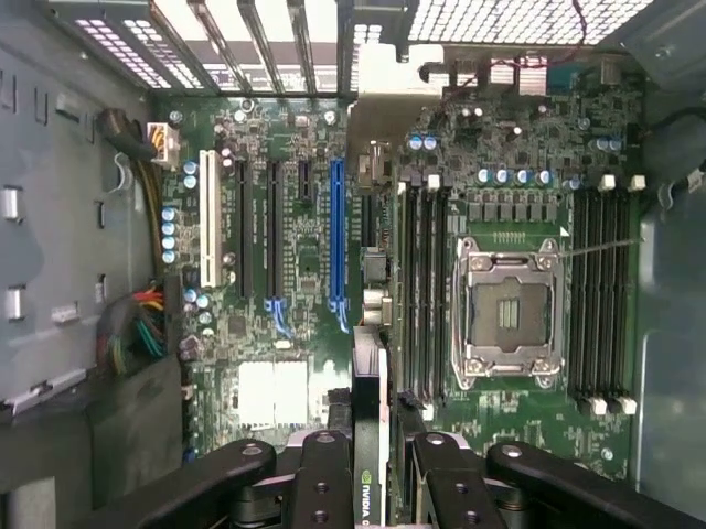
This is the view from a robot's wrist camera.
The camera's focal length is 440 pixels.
| the CPU socket located at (504,314) distance from viewpoint | 29 centimeters |
| camera range to the gpu located at (372,463) | 13 centimeters |
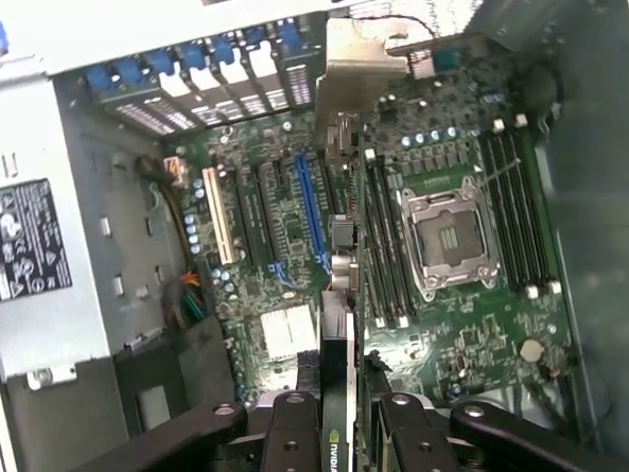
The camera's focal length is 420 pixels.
| the motherboard located at (279,243) distance from viewpoint | 38 centimeters |
| camera range to the spot at (510,466) | 9 centimeters |
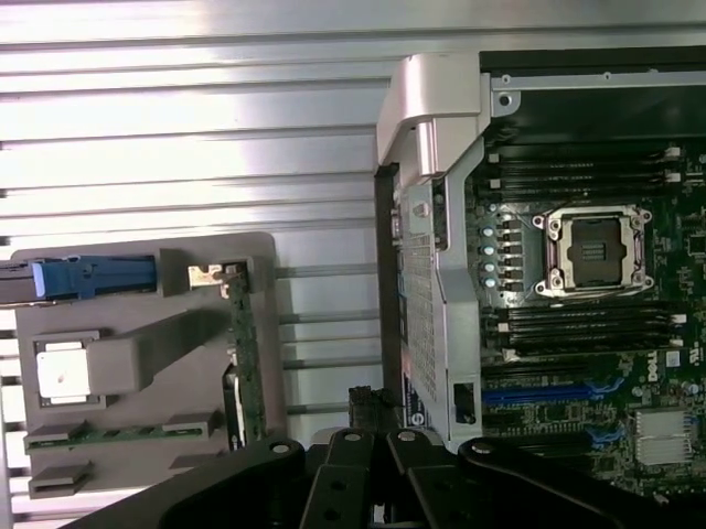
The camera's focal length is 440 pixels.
| the gpu located at (245,352) distance from viewpoint | 31 centimeters |
| camera range to the spot at (437,265) | 22 centimeters |
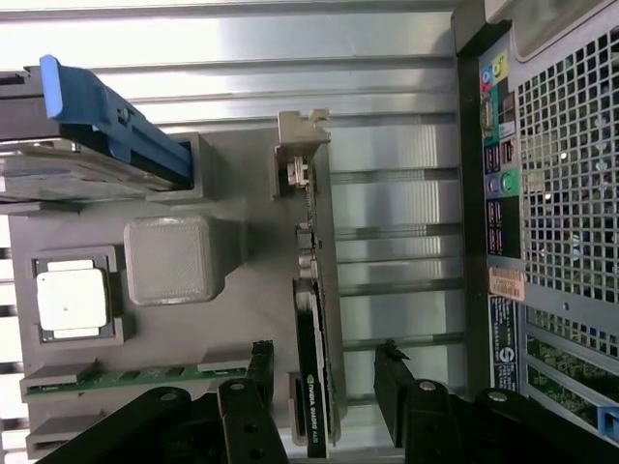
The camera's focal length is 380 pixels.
| the thin dark gpu card located at (315,290) distance from viewpoint | 19 centimeters |
| camera range to the spot at (274,144) | 26 centimeters |
